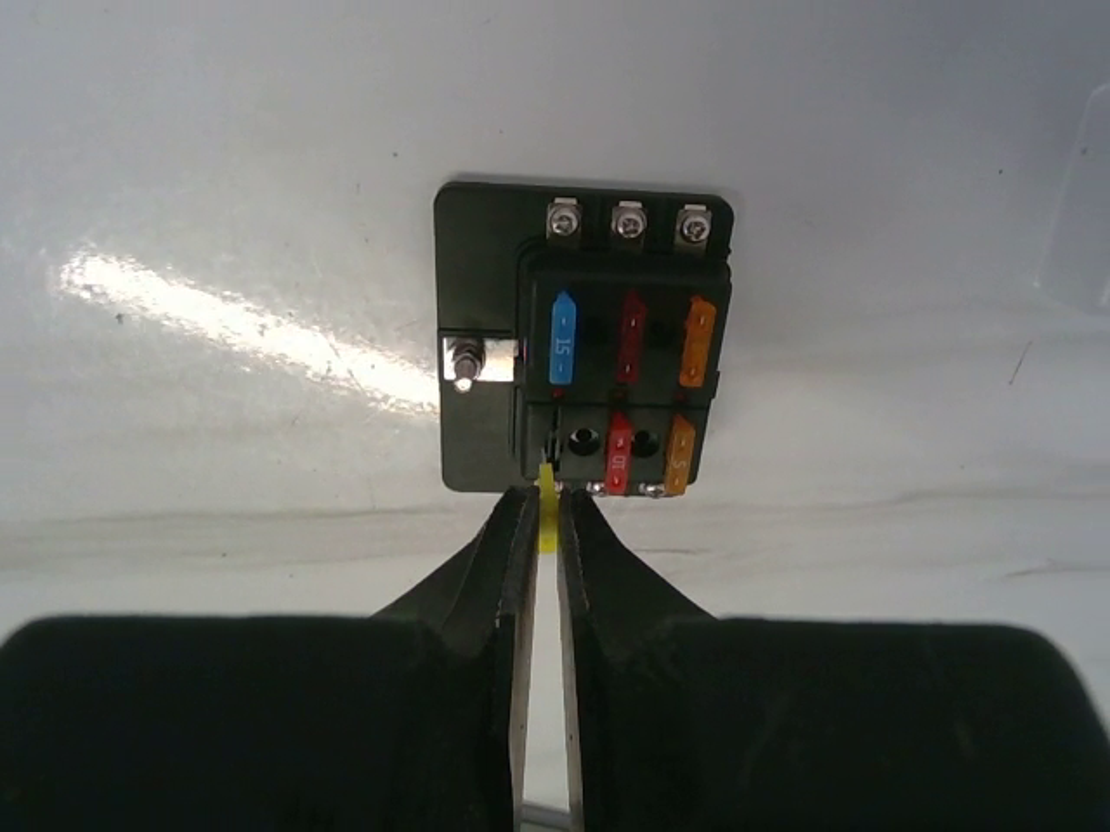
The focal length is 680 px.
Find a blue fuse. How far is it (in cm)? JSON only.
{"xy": [564, 311], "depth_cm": 14.8}
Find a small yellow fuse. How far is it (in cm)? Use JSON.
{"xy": [684, 434], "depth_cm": 16.5}
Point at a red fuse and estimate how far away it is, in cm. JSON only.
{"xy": [618, 449], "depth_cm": 16.5}
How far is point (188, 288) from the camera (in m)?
0.169
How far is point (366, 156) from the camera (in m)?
0.155
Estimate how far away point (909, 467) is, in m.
0.203
